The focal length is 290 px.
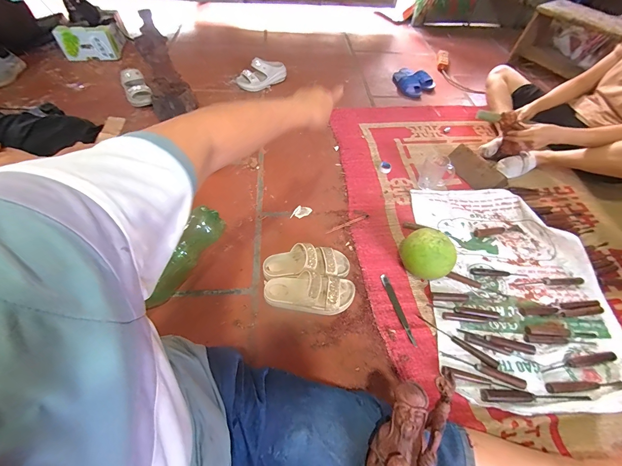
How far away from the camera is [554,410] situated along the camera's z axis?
601 mm

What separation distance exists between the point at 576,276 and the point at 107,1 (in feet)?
7.964

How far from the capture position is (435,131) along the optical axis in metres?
1.221

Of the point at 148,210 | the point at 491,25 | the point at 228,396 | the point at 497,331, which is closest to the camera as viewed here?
the point at 148,210

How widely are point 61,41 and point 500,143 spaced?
190.9cm

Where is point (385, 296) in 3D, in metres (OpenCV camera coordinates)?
(0.198, 0.169, 0.761)

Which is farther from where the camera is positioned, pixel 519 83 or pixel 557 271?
pixel 519 83

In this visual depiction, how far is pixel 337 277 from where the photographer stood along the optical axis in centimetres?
75.2

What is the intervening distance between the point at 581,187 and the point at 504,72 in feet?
1.900

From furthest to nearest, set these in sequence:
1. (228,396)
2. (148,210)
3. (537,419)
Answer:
(537,419)
(228,396)
(148,210)

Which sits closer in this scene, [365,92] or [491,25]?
[365,92]

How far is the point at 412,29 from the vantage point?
189.7 cm

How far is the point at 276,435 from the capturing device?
0.426 m

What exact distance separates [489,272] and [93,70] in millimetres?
1805

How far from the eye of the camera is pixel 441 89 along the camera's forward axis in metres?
1.441

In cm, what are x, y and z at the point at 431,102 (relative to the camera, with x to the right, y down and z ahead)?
(57.4, -62.1, 137.0)

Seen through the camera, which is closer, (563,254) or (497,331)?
(497,331)

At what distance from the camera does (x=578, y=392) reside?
2.086 feet

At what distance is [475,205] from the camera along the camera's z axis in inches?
38.05

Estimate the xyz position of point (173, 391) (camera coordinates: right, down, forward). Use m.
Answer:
(-0.114, 0.131, 0.238)

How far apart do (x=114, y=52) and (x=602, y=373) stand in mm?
2133

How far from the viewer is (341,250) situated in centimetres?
83.7

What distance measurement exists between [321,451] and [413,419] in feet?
0.482
